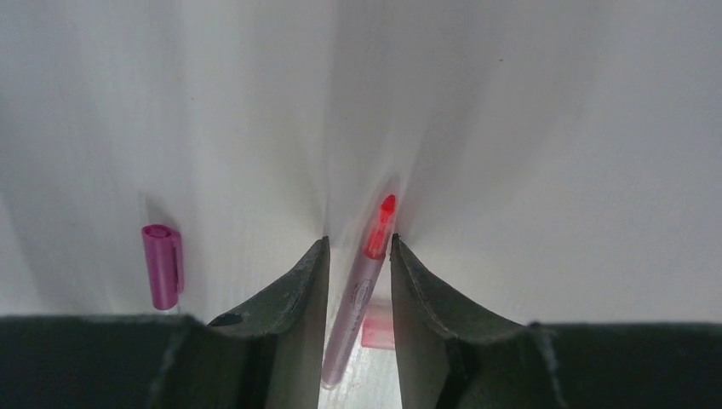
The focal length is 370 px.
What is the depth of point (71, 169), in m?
0.15
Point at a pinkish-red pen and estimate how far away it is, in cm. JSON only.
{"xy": [372, 251], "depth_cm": 15.1}
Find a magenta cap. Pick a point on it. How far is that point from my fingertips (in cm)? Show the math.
Where the fingertips would meet: pixel (360, 246), depth ≈ 14.9 cm
Magenta cap: pixel (161, 238), depth ≈ 15.5 cm
Forward = object depth - fingertip depth = 15.5 - 14.9 = 0.6 cm
Right of the fingertips ≈ -8.4 cm
Down from the fingertips ≈ -0.3 cm
Straight-line distance = sqrt(forward^2 + right^2 + down^2) = sqrt(0.6^2 + (-8.4)^2 + (-0.3)^2) = 8.4 cm
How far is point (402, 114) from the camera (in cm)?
12.8
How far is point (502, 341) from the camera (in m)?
0.04
